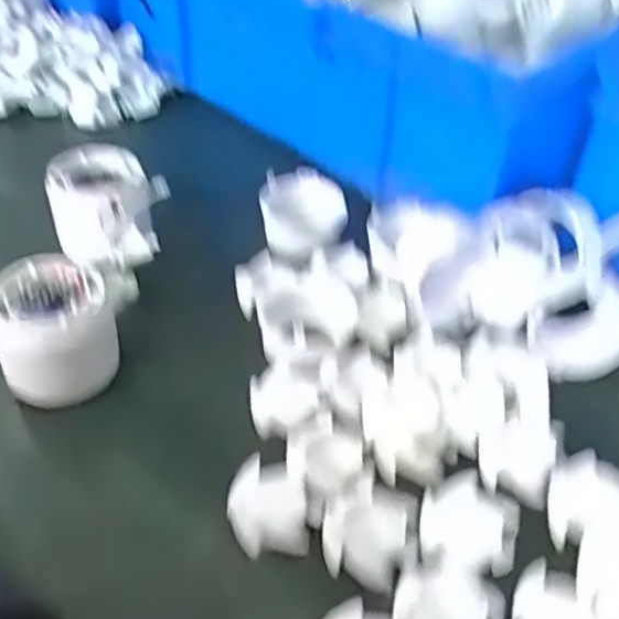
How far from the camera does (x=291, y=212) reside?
0.47 metres

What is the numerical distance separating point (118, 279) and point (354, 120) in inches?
23.70

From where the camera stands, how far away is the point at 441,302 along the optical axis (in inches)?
16.08

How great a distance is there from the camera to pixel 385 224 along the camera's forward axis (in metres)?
0.45

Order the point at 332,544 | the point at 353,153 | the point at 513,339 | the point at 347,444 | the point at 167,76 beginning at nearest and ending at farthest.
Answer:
the point at 332,544 → the point at 347,444 → the point at 513,339 → the point at 167,76 → the point at 353,153

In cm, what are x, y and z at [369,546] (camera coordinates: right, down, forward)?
(2.5, 10.2, 30.4)

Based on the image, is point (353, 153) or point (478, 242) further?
point (353, 153)

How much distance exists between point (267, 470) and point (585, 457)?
14.8 centimetres

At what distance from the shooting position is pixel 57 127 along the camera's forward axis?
565 millimetres

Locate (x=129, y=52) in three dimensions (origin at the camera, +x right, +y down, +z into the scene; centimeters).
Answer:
(-15.7, -22.4, 62.7)

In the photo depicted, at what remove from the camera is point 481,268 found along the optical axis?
1.337 ft

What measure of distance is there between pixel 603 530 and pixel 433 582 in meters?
0.08

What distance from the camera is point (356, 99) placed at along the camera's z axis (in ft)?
2.95

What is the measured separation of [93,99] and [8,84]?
7.0 cm

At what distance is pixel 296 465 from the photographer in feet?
1.09

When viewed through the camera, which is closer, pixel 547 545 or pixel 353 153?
pixel 547 545

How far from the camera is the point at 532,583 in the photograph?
0.29 meters

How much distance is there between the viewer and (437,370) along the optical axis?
0.38m

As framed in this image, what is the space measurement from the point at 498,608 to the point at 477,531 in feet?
0.12

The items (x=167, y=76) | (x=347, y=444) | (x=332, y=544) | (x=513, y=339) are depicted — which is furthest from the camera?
(x=167, y=76)

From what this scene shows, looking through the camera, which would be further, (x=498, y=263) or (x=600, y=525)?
(x=498, y=263)

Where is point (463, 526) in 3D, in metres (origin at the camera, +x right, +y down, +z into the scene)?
(0.067, 0.095, 0.312)

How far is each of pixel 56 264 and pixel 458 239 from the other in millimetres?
219
